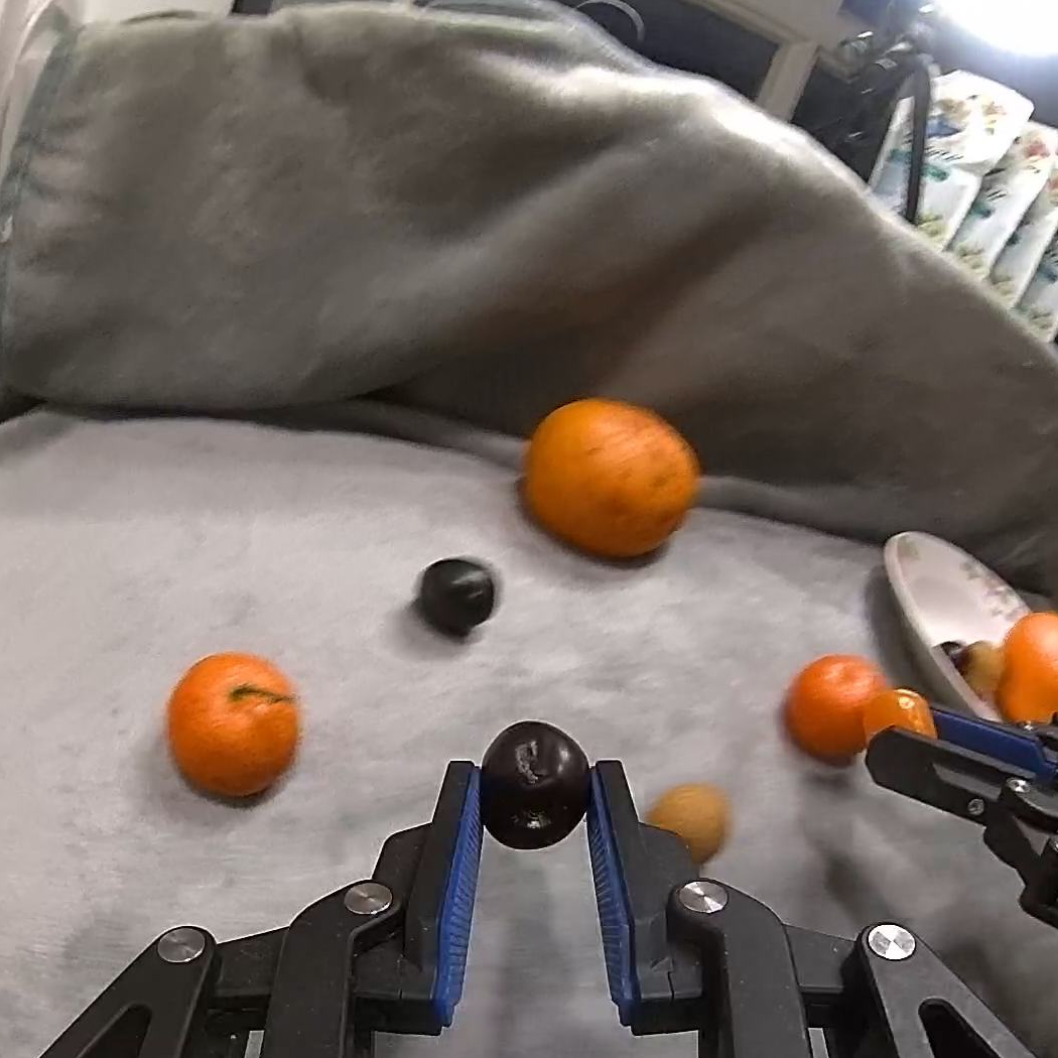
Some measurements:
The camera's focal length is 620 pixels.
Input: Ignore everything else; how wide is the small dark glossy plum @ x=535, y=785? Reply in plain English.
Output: About 2.1 centimetres across.
